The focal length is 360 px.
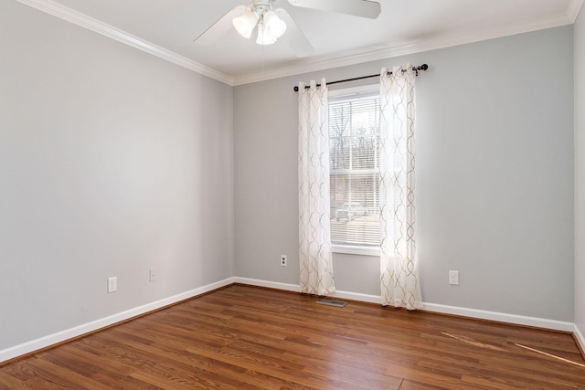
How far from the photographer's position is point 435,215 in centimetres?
335

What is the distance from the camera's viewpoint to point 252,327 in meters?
3.04

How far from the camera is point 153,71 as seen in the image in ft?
11.5

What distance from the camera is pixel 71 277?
2803 mm

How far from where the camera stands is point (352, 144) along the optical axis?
381 centimetres

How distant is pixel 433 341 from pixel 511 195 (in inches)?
55.3

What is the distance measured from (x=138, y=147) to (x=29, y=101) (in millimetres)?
930

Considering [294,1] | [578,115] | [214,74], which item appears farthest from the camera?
[214,74]

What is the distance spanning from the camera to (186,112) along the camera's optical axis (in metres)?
3.88

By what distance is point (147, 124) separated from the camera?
135 inches

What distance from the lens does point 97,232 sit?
2.99 m

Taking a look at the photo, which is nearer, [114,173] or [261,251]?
[114,173]

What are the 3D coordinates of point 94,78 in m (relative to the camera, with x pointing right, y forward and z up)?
(-1.64, 2.98, 0.97)

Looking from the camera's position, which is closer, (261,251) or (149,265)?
(149,265)

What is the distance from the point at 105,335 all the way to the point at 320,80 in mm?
3165

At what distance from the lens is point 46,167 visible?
2645 millimetres

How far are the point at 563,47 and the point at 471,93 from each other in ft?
2.37

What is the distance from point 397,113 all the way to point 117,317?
10.3 ft

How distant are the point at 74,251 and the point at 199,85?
7.19 ft

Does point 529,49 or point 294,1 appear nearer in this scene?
point 294,1

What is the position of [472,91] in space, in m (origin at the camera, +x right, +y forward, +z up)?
(1.60, 3.21, 0.92)

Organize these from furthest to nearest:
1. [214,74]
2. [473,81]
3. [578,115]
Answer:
[214,74] > [473,81] > [578,115]

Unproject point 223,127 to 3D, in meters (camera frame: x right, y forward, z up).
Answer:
(-0.85, 4.40, 0.83)
